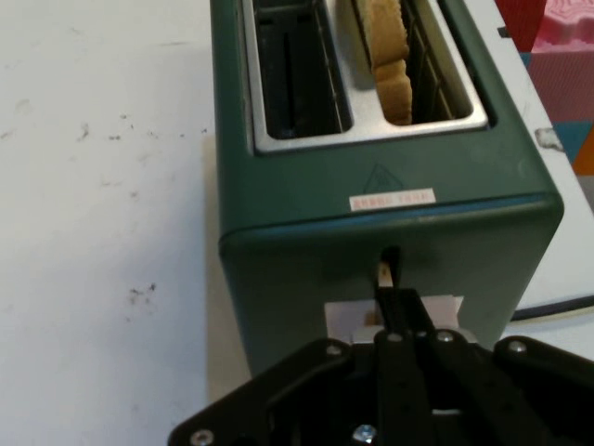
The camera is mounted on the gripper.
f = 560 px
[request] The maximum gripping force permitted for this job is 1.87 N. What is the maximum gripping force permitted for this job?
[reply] The maximum permitted gripping force is 1.87 N.
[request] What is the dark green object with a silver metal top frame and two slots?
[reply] A toaster.
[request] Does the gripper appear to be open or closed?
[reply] It appears closed.
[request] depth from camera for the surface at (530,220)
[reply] Depth: 20.2 cm.
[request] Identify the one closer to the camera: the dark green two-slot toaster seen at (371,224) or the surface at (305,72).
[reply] Closer: the dark green two-slot toaster seen at (371,224)
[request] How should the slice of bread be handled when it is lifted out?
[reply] Gently, without squeezing or tearing it.
